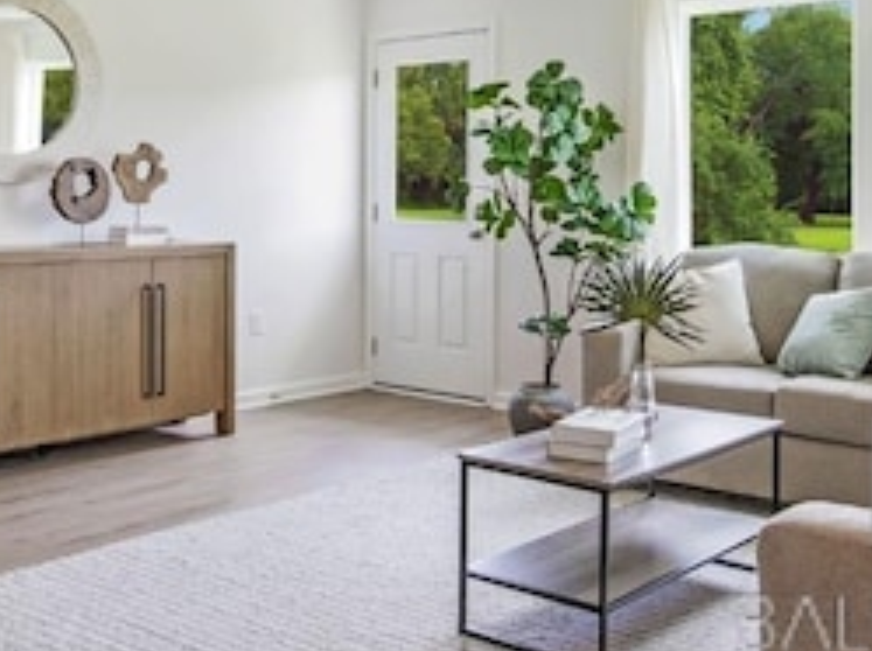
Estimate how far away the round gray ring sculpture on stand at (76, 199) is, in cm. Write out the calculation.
Opposite edges: (56, 166), (105, 214)
Actual size ≈ 30.0 cm
Apparent size = √((105 − 56)² + (214 − 166)²) = 69 px
Focal length ≈ 1200 px
Depth = focal length × actual size / apparent size = 1200 × 30.0 / 69 = 521.7 cm
